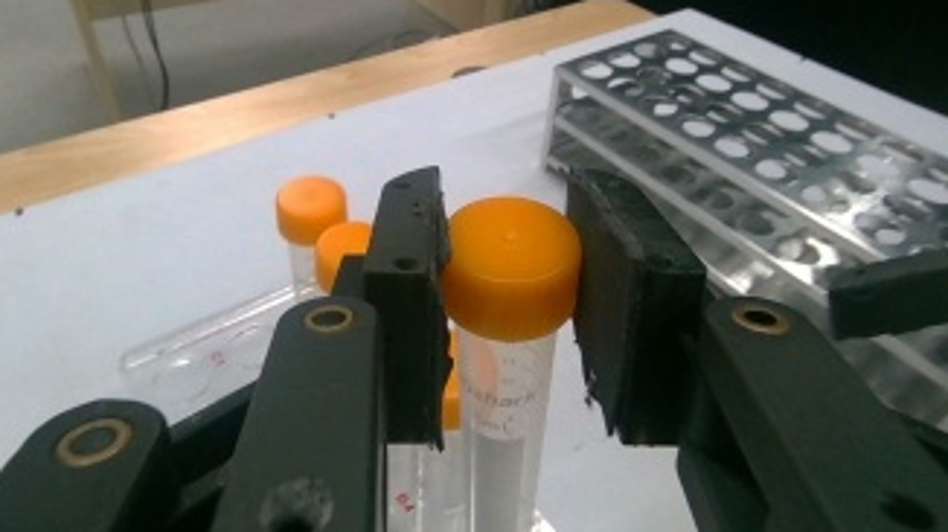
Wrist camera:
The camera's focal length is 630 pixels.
To shove the orange cap at pixel (x=312, y=210) toward the middle of the image, which side of it do you press on, right or left?
1. right 2. left
2

If an object sitting exactly at the photo's centre swapped places with the orange cap at pixel (x=312, y=210), which way would the orange cap at pixel (x=312, y=210) move, right or left?
1. left 2. right
2

A puck slides from the perforated metal rack at pixel (x=792, y=190) horizontally toward the left border of the image. Will it go over the image's central vertical line?
1. yes 2. no
1

Suppose a depth-based mist overlay is applied to the picture. Which of the orange-capped tube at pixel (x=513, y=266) or the orange cap at pixel (x=312, y=210) would be hidden more by the mist?
1. the orange cap 2. the orange-capped tube
1

